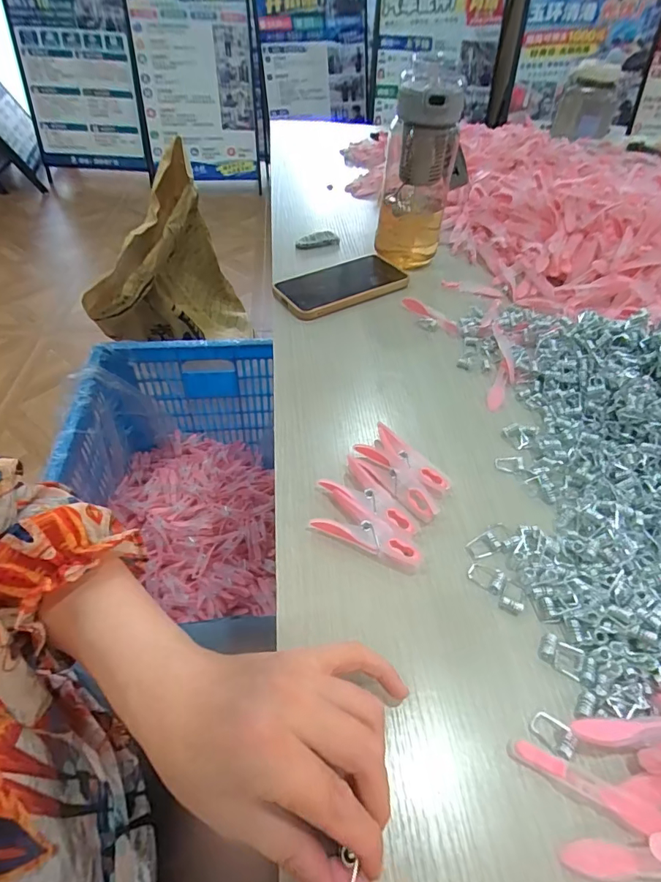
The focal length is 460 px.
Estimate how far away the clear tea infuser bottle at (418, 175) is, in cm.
54.4
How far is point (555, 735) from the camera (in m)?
0.25
